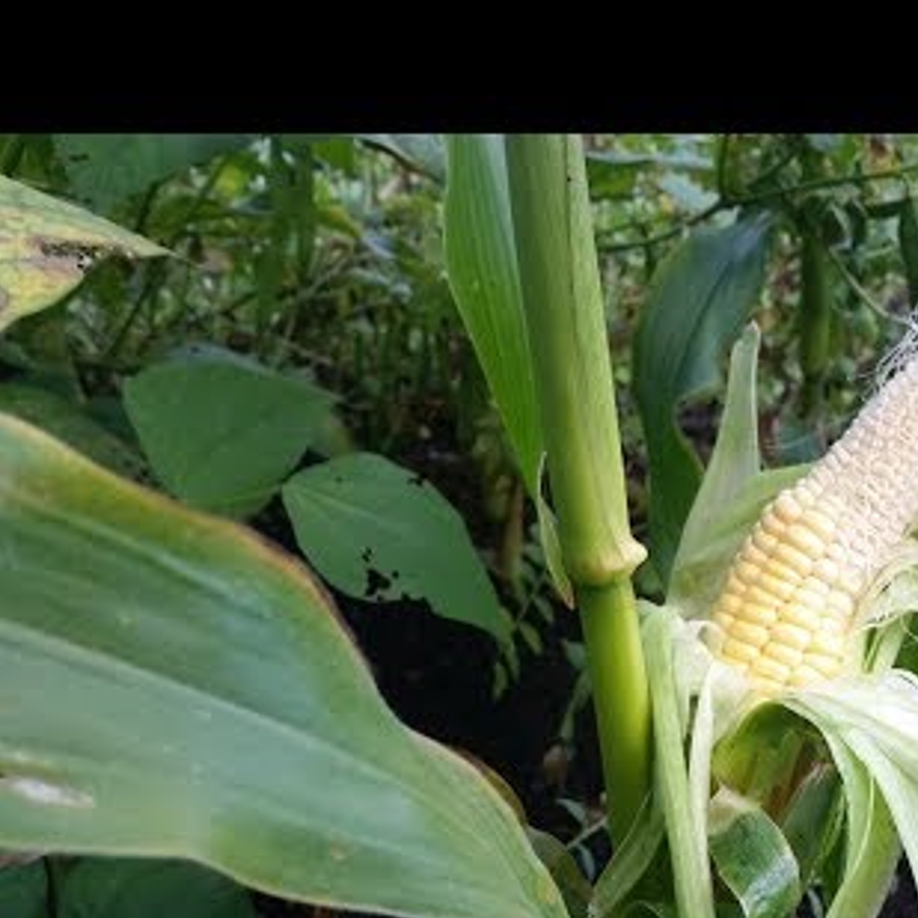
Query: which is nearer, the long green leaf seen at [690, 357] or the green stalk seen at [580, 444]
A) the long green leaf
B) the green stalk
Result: B
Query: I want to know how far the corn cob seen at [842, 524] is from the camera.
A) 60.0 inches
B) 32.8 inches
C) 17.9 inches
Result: B
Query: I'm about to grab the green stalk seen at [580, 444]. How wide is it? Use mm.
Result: 20 millimetres.
